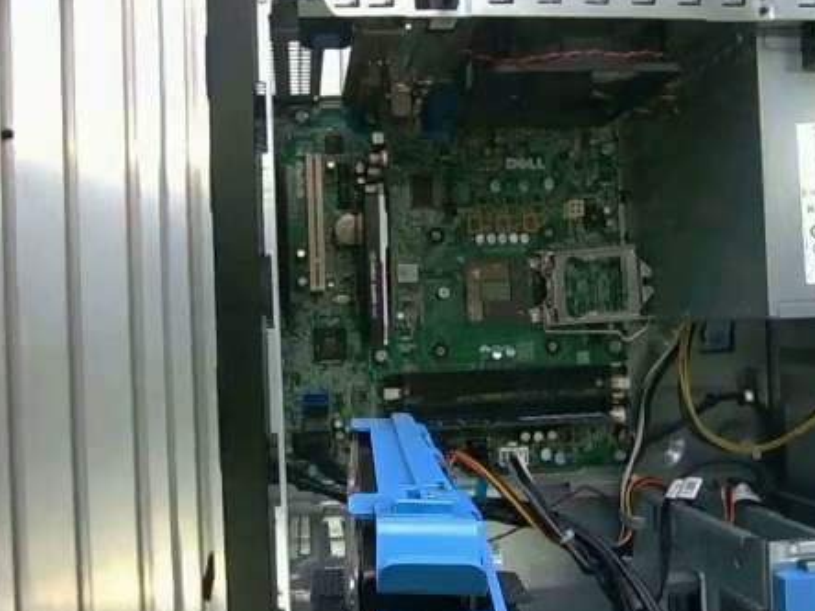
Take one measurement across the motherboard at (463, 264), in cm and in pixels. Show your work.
Physical span ≈ 20.6 cm
Opposite edges: (458, 135), (471, 452)
Apparent span = √((471 - 458)² + (452 - 135)²) = 317 px
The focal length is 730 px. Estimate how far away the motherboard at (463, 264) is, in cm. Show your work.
Distance from the camera = focal length · physical span / apparent span = 730 · 20.6 / 317 = 47.4 cm
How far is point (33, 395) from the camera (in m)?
0.467
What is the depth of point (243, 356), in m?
0.307
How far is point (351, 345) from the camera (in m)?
0.468
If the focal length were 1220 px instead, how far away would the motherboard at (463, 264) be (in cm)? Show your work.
Distance from the camera = focal length · physical span / apparent span = 1220 · 20.6 / 317 = 79.3 cm
